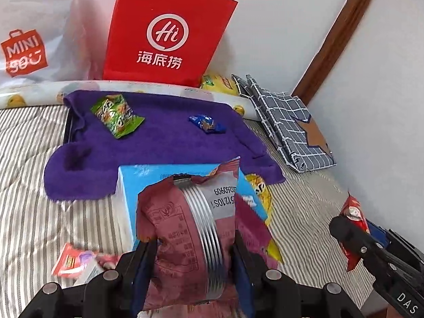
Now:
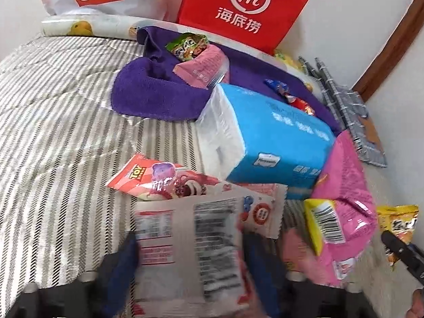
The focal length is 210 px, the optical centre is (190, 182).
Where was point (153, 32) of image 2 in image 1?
[76, 100]
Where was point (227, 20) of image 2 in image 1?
[148, 62]
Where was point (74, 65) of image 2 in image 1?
[15, 149]
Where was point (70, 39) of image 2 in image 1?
[9, 113]
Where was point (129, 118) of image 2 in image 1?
[62, 204]
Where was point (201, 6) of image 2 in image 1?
[121, 54]
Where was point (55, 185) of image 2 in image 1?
[22, 273]
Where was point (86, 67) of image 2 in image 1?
[24, 151]
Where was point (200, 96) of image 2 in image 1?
[112, 176]
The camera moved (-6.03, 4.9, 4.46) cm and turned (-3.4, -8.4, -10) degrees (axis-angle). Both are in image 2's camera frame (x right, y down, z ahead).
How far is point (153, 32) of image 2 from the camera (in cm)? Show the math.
In image 1: (76, 100)
Lens distortion: too large to triangulate
Depth by eye ≈ 26.1 cm
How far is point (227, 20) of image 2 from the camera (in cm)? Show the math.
In image 1: (148, 62)
Lens distortion: too large to triangulate
Depth by eye ≈ 32.4 cm
